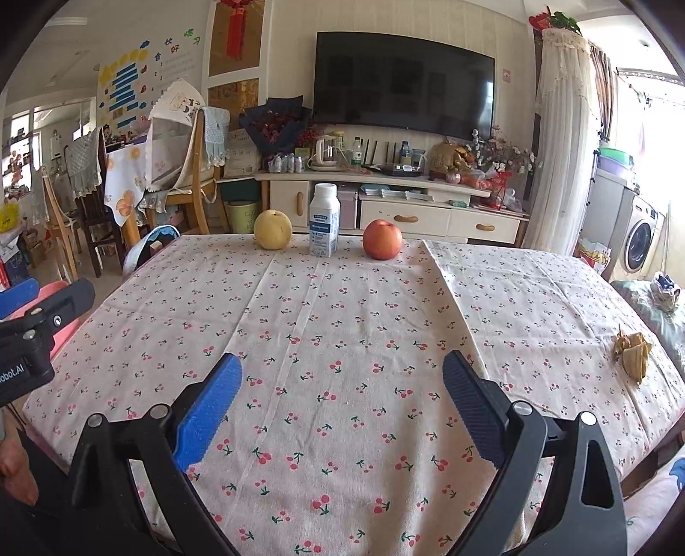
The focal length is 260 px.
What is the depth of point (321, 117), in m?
1.46
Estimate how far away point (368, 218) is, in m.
1.53
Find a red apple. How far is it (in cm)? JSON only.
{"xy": [382, 239], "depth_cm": 47.9}
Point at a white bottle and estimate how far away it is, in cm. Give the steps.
Location: (325, 220)
Opposite edges: (309, 219), (339, 221)
Span in pixels = √((339 − 309)² + (221 − 219)²) = 30 px
Physical span ≈ 5.6 cm
Distance = focal length × physical span / span in pixels = 260 × 5.6 / 30 = 48.5 cm
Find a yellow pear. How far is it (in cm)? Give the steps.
Location: (272, 229)
Opposite edges: (272, 209), (272, 250)
Span in pixels = 250 − 209 = 41 px
Physical span ≈ 8.3 cm
Distance = focal length × physical span / span in pixels = 260 × 8.3 / 41 = 52.6 cm
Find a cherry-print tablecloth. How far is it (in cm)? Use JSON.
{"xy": [342, 324], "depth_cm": 33.8}
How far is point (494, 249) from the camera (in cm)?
57.9
